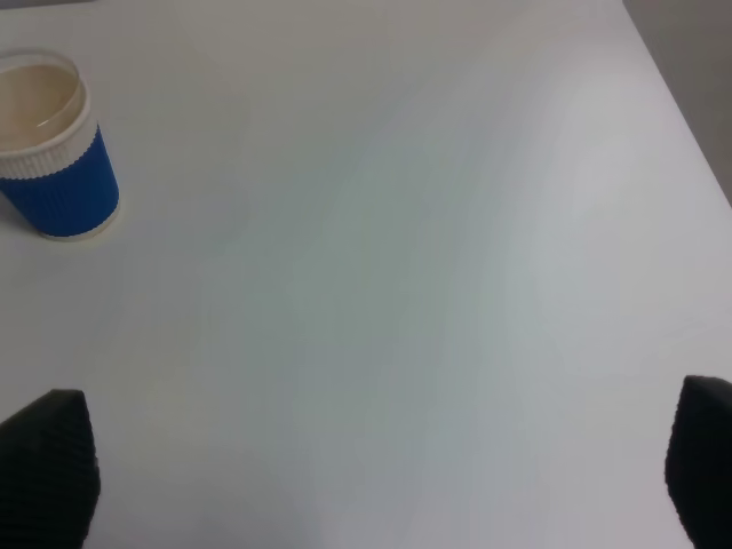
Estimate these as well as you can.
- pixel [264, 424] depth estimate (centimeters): 36.5
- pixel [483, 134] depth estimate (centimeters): 49.4
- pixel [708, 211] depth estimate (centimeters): 44.8
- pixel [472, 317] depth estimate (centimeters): 40.3
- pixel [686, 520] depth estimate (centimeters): 11.7
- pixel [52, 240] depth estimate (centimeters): 44.1
